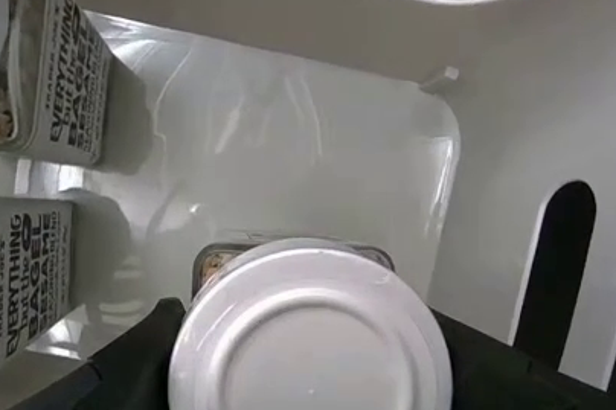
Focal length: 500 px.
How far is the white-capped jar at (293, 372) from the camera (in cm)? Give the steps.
True size ≈ 4.4 cm
Endpoints: (170, 372), (452, 372)
Apparent size = 452 - 170 = 282 px
Distance from the camera = focal length * true size / apparent size = 500 * 4.4 / 282 = 7.8 cm
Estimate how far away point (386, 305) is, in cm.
7.5
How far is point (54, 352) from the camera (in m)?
0.186
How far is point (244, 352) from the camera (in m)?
0.074
